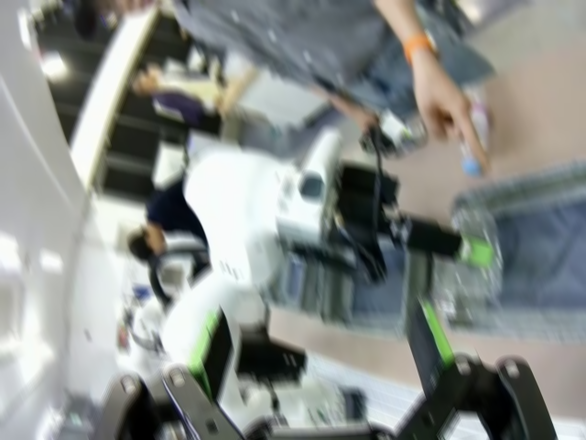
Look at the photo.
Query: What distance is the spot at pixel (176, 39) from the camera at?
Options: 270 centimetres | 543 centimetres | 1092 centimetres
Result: 543 centimetres
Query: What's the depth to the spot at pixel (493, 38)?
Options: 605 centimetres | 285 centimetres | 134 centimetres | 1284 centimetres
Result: 134 centimetres
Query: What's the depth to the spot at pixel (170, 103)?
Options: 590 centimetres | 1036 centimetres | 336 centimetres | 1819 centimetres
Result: 336 centimetres
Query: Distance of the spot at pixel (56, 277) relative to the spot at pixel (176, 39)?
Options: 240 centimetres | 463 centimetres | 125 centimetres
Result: 463 centimetres
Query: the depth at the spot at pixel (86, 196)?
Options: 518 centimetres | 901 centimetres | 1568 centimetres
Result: 518 centimetres
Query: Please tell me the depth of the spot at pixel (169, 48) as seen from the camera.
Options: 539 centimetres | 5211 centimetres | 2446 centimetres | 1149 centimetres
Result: 539 centimetres
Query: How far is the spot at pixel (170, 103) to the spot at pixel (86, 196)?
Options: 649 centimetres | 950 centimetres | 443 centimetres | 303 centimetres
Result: 303 centimetres
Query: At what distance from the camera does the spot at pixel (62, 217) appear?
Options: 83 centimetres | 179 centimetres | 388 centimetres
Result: 388 centimetres
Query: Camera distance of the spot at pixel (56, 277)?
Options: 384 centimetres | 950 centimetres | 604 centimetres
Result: 384 centimetres
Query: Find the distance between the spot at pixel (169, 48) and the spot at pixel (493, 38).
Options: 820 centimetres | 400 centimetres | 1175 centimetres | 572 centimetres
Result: 572 centimetres
